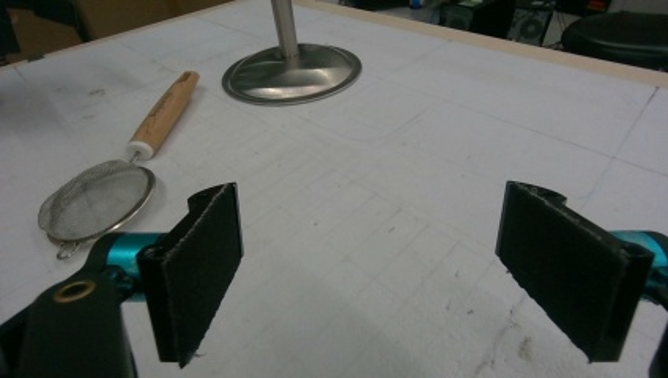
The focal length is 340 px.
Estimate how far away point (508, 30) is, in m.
1.57
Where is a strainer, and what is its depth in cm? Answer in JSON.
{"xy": [101, 199], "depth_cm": 22.8}
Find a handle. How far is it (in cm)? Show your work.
Location: (152, 133)
Edge pixels: (153, 107), (175, 122)
Span in the image = sqrt((175 - 153)**2 + (122 - 107)**2) = 27 px
True span ~ 2.1 cm
Depth = focal length * true span / span in the image = 340 * 2.1 / 27 = 26.4 cm
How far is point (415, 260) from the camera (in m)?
0.18
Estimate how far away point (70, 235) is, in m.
0.21
